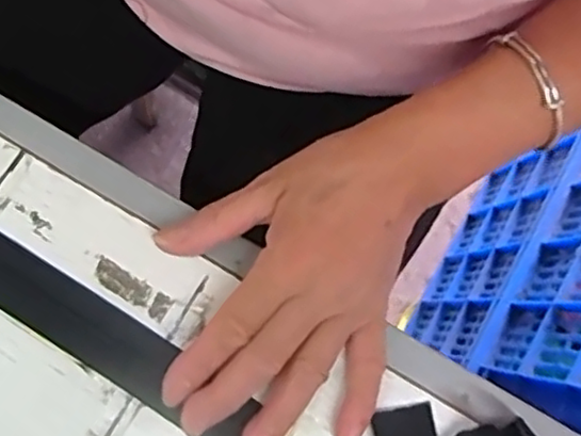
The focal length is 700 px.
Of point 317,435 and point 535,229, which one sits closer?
point 317,435

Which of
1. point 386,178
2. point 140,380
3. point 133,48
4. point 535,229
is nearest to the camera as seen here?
point 386,178

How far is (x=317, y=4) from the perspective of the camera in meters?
0.33

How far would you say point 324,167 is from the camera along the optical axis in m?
0.35

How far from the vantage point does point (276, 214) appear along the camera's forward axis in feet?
1.12

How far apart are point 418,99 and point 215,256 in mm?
131

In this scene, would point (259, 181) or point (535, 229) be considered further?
point (535, 229)

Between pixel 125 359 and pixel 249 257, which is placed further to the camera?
pixel 125 359

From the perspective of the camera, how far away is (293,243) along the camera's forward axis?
329 mm

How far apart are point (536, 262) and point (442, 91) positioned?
53.5 centimetres

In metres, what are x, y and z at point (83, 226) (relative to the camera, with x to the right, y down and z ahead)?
(-0.105, 0.004, 0.345)

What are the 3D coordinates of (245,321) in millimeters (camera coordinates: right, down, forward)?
(-22, 47, 329)

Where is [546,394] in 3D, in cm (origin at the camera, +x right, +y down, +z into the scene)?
(22.9, 15.8, 69.6)

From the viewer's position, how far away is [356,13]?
12.53 inches

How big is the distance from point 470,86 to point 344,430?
176 mm

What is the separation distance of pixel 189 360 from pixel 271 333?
0.04 m

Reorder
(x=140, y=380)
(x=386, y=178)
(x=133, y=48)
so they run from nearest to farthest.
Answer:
1. (x=386, y=178)
2. (x=140, y=380)
3. (x=133, y=48)

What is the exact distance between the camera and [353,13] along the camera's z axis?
12.62 inches

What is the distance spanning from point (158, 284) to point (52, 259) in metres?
0.06

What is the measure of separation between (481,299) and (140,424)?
26.87 inches

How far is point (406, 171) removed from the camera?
1.140 feet

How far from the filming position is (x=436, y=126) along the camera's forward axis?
13.75 inches

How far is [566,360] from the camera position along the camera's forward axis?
69.3 cm
